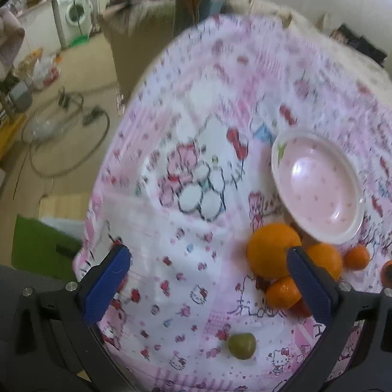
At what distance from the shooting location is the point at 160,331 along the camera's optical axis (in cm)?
14.6

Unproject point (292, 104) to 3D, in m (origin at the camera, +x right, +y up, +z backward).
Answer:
(0.195, 0.189, -0.312)

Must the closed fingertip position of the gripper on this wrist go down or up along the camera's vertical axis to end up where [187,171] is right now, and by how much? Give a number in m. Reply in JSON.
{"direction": "up", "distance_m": 0.062}

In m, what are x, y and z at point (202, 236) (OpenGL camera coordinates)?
(0.007, -0.042, -0.191)

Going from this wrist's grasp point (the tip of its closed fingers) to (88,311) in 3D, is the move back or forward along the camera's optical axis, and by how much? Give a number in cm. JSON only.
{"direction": "back", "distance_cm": 7.5}

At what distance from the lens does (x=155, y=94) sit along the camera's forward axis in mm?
277

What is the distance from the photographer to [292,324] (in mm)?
166

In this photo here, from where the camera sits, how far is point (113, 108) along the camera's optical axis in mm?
888

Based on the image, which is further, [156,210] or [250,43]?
[250,43]

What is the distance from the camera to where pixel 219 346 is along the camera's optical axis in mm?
148

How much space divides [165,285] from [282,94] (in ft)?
1.304

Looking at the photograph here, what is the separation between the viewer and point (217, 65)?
0.293 m

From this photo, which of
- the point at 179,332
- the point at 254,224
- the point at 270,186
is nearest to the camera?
the point at 179,332

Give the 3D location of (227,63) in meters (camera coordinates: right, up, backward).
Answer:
(0.060, 0.270, -0.304)

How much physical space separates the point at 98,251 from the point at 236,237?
6.88 inches

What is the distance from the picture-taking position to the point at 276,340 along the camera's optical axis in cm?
15.4

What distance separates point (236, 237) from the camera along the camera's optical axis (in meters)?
0.199

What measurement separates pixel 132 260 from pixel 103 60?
1655 millimetres

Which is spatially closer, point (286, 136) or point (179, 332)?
point (179, 332)

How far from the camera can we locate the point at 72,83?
3.228ft

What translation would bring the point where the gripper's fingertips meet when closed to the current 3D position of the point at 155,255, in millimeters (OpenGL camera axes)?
(-48, -26, -44)

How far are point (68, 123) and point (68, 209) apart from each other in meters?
0.643

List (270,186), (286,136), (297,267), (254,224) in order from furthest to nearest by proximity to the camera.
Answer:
(286,136)
(270,186)
(254,224)
(297,267)

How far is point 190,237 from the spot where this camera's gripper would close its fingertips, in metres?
0.059

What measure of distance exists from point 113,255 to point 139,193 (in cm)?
12.5

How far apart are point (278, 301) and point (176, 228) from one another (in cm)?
13.4

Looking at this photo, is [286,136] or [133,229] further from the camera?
[286,136]
